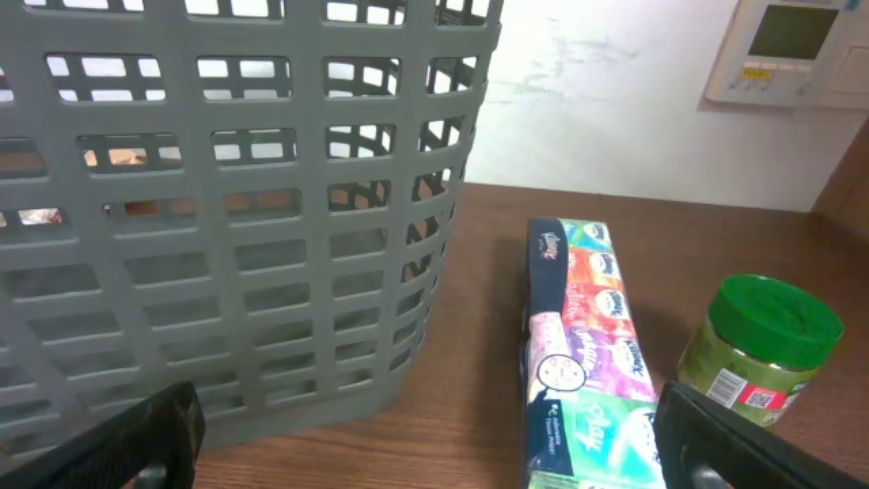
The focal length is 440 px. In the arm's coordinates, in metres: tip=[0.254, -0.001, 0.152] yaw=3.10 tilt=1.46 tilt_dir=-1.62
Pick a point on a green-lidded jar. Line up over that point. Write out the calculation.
Green-lidded jar: pixel (765, 340)
Where the gripper would land: below the picture
Gap right in the picture ≈ 0.207 m
Gap up in the picture ≈ 0.133 m
Picture right, in the arm's axes = (cos(yaw), sin(yaw)) = (cos(3.10), sin(3.10)) = (-0.999, 0.042)
Picture up, in the arm's axes = (-sin(yaw), cos(yaw)) = (-0.042, -0.999)
Move = gap right × picture right + gap up × picture up = 0.207 × (-0.999, 0.042) + 0.133 × (-0.042, -0.999) = (-0.212, -0.124) m
Target = tip + move = (0.254, -0.001) + (-0.212, -0.124) = (0.042, -0.125) m
Distance to move = √((-0.212)² + (-0.124)²) = 0.246 m
Lined up to begin with (within 0.02 m)? 0.246 ≥ 0.02, so no
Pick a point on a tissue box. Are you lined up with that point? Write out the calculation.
Tissue box: pixel (587, 382)
Where the gripper would land: below the picture
Gap right in the picture ≈ 0.095 m
Gap up in the picture ≈ 0.108 m
Picture right, in the arm's axes = (cos(yaw), sin(yaw)) = (cos(3.10), sin(3.10)) = (-0.999, 0.042)
Picture up, in the arm's axes = (-sin(yaw), cos(yaw)) = (-0.042, -0.999)
Move = gap right × picture right + gap up × picture up = 0.095 × (-0.999, 0.042) + 0.108 × (-0.042, -0.999) = (-0.099, -0.104) m
Target = tip + move = (0.254, -0.001) + (-0.099, -0.104) = (0.155, -0.105) m
Distance to move = √((-0.099)² + (-0.104)²) = 0.144 m
Lined up (within 0.02 m)? 0.144 ≥ 0.02, so no
